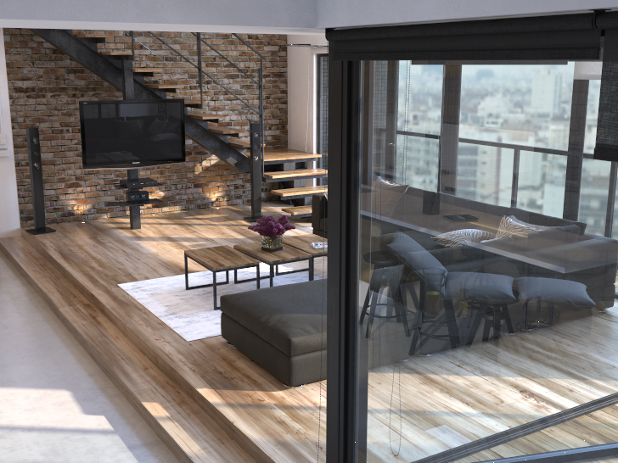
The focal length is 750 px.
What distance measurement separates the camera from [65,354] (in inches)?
222

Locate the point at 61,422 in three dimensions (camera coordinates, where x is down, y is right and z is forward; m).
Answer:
(1.16, -1.50, 4.55)

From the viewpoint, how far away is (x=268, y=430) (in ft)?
13.2

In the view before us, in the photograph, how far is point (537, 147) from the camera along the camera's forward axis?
222cm

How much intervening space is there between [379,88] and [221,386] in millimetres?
2418

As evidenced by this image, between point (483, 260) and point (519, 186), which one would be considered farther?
point (483, 260)

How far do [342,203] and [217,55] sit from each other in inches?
245

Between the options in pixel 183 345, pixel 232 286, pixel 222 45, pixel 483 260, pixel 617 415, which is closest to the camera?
pixel 617 415

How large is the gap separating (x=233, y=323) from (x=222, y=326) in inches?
7.2

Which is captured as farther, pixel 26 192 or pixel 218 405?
pixel 26 192

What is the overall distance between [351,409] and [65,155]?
6861 millimetres

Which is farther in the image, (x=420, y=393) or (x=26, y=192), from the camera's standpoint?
(x=26, y=192)

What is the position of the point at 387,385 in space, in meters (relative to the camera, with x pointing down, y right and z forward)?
(0.62, 0.32, 3.03)

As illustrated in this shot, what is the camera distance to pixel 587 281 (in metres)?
2.12

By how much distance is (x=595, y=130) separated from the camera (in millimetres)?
2041

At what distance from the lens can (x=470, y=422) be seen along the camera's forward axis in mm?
2616

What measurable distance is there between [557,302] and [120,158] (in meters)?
7.00

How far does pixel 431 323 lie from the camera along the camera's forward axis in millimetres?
2740

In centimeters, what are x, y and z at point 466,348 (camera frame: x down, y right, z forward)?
(40, 54, 259)

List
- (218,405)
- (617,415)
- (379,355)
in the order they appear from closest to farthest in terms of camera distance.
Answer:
(617,415), (379,355), (218,405)

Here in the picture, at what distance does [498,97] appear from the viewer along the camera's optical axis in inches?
91.8

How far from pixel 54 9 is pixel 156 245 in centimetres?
587

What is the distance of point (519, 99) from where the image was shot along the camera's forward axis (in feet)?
7.43
